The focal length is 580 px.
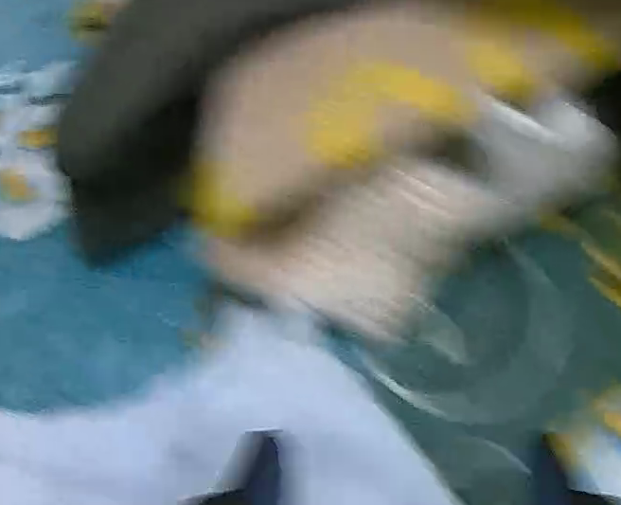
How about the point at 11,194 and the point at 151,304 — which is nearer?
the point at 151,304

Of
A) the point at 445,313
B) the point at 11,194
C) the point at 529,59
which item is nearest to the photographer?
the point at 529,59

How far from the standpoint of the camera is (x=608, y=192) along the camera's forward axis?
25.1 cm

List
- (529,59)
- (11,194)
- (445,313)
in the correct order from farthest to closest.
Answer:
(11,194)
(445,313)
(529,59)

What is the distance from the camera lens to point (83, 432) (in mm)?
238

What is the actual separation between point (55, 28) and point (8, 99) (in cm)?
7.3

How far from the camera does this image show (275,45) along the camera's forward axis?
20.8 cm

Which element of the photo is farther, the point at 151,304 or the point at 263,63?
the point at 151,304

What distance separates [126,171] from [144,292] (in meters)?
0.057

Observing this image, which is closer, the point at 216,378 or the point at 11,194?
the point at 216,378

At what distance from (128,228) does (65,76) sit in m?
0.174

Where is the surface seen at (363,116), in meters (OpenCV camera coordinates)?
(0.017, -0.047, 0.195)

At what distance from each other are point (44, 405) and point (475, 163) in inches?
8.59

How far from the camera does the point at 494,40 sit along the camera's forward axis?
0.648 ft

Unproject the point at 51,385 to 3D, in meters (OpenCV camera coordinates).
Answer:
(-0.126, 0.060, 0.253)

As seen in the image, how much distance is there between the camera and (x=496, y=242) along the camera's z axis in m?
0.249

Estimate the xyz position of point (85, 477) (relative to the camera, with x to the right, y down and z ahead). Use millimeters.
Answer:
(-102, 95, 229)

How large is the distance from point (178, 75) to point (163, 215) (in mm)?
81

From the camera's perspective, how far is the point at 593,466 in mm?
193

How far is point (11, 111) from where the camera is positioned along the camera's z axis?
36.3 cm

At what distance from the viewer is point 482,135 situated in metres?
0.193

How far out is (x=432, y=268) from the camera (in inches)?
8.33

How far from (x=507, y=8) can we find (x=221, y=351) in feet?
0.598
